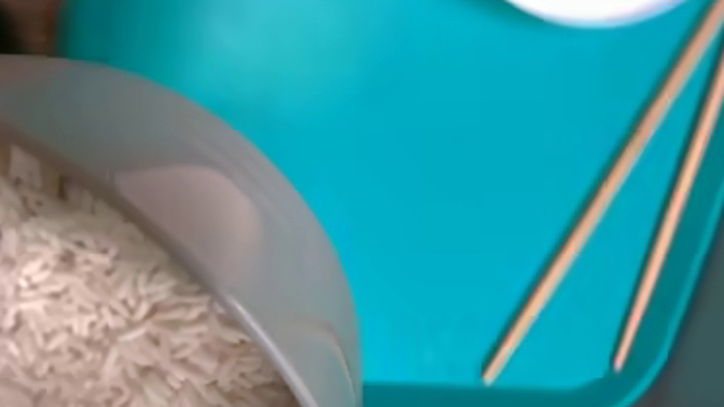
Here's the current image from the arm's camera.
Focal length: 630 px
From the look of it, the spot at 627,309 is 33cm from the camera.
From the look of it, the spot at 653,181 is 31cm from the camera.
From the look of it, the spot at 674,51 is 30cm from the camera.
From the look of it, the spot at 132,390 is 12cm from the camera.
From the look of it, the spot at 594,113 is 29cm from the camera.
